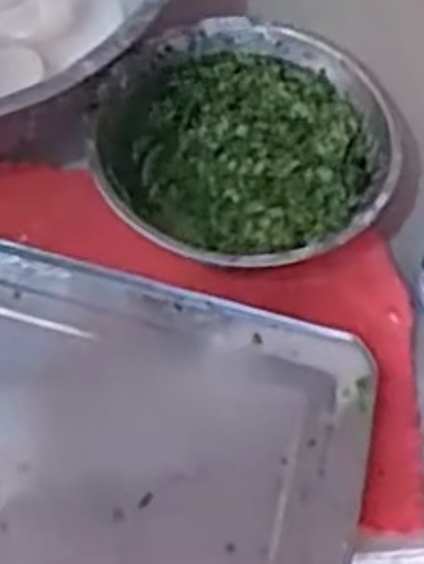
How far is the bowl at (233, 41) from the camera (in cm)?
68.4
